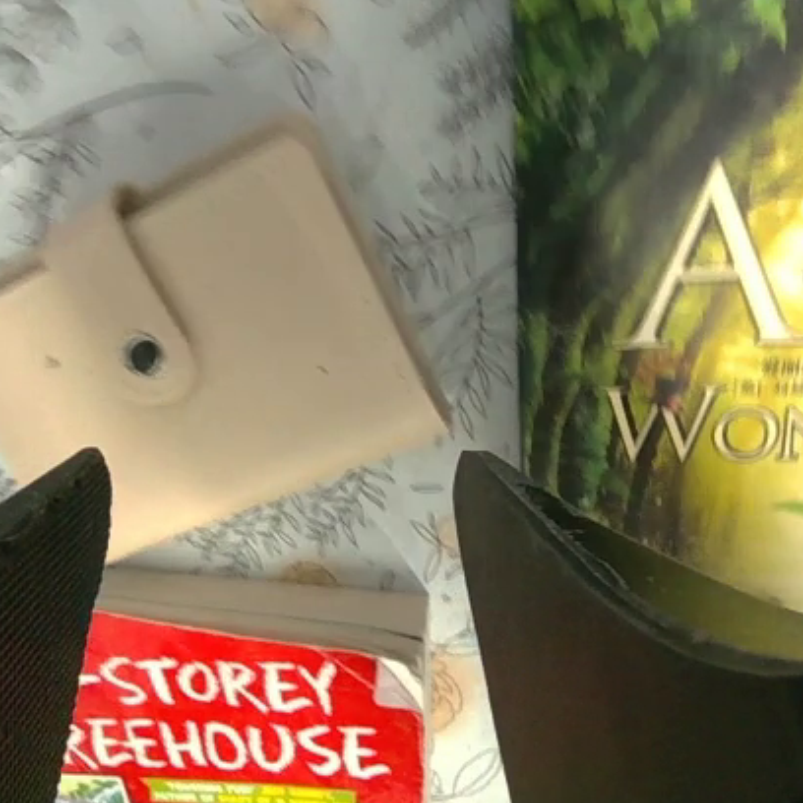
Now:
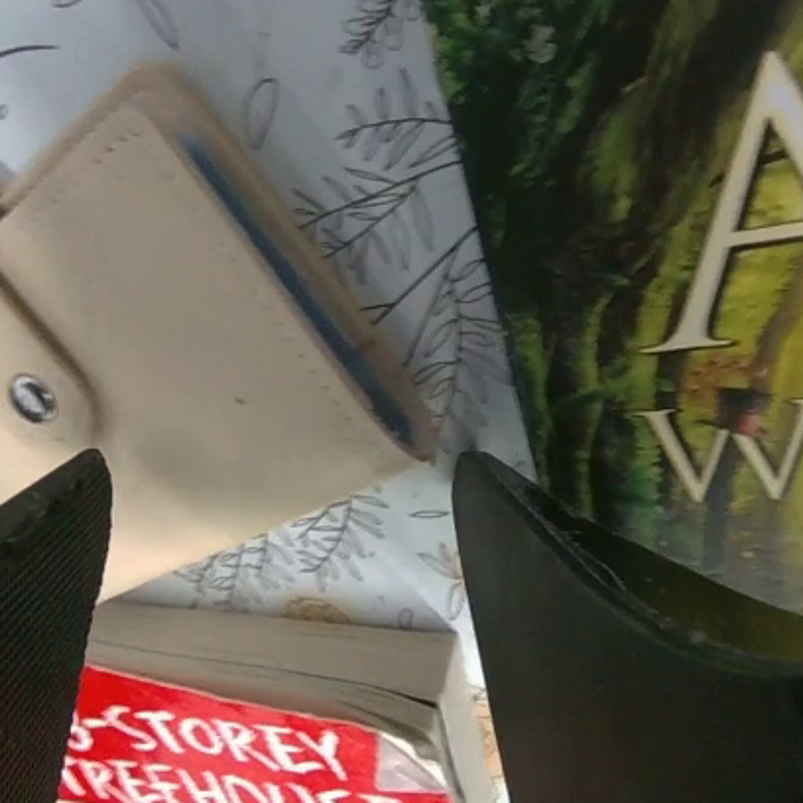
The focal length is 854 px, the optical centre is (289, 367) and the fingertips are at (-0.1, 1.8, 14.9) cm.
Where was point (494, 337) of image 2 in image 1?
[504, 345]
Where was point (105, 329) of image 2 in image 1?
[220, 305]
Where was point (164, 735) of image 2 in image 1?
[159, 684]
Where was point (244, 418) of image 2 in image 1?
[323, 383]
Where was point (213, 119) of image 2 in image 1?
[330, 161]
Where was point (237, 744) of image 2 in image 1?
[233, 687]
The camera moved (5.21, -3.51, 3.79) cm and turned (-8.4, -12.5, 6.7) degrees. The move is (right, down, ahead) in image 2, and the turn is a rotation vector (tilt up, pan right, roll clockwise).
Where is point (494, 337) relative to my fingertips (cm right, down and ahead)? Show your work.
Same point in image 1: (504, 345)
Lens distortion: small
With the camera's turn undone = (504, 345) rotated by (8.4, 12.5, -6.7) degrees = (711, 171)
Disparity in x = 711 − 494 = 217 px
Pixels from centre = 711 − 289 = 422 px
Depth = (focal length × move right − pixels from centre × move ahead) ÷ disparity = (854 × 5.21 − 422 × 3.79) ÷ 217 = (4449.34 − 1599.38) ÷ 217 = 2849.96 ÷ 217 = 13.1 cm
Right of the camera = (x − centre x) × depth ÷ focal length = (494 − 289) × 13.1 ÷ 854 = 3.1 cm
Down from the camera = (y − centre y) × depth ÷ focal length = (337 − 367) × 13.1 ÷ 854 = -0.5 cm
Offset = (right, down, depth) − fingertips = (3.1, -0.5, 13.1) − (-0.1, 1.8, 14.9) = (3.2, -2.3, -1.8) cm
Would the fingertips close on that exact spot? no
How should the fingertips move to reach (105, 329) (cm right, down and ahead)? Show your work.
Same point in image 1: (220, 305)
Lens distortion: small
With the camera's turn undone = (220, 305) rotated by (8.4, 12.5, -6.7) degrees = (393, 174)
Disparity in x = 393 − 105 = 288 px
Pixels from centre = 393 − 289 = 104 px
Depth = (focal length × move right − pixels from centre × move ahead) ÷ disparity = (854 × 5.21 − 104 × 3.79) ÷ 288 = (4449.34 − 394.16) ÷ 288 = 4055.18 ÷ 288 = 14.1 cm
Right of the camera = (x − centre x) × depth ÷ focal length = (105 − 289) × 14.1 ÷ 854 = -3.0 cm
Down from the camera = (y − centre y) × depth ÷ focal length = (329 − 367) × 14.1 ÷ 854 = -0.6 cm
Offset = (right, down, depth) − fingertips = (-3.0, -0.6, 14.1) − (-0.1, 1.8, 14.9) = (-2.9, -2.4, -0.8) cm
Would the fingertips close on that exact spot? no
